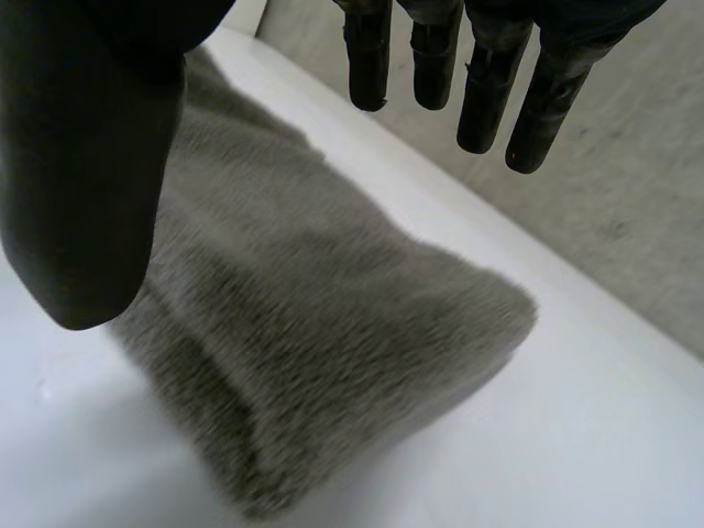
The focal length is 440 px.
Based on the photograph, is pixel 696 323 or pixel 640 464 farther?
pixel 696 323

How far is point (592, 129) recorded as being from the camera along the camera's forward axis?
1.866 ft

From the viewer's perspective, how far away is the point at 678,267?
0.53 m

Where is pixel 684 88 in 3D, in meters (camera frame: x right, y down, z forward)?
(0.398, -0.203, 0.507)

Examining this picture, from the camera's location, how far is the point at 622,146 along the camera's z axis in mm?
552

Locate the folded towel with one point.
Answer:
(320, 351)

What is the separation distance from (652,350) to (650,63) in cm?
34.6

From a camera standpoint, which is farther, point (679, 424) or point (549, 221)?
point (549, 221)

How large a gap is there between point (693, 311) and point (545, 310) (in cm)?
27.1

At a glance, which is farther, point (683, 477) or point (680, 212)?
point (680, 212)

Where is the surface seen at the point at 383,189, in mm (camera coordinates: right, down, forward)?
(39, -78, 480)

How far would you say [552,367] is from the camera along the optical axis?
1.013 ft

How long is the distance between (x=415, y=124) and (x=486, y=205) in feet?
0.61

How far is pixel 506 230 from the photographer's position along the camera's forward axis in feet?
1.94

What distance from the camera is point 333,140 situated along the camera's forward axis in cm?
53.4

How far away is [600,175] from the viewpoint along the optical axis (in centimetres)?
57.0

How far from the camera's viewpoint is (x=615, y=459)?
248 mm

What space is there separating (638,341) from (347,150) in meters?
0.39
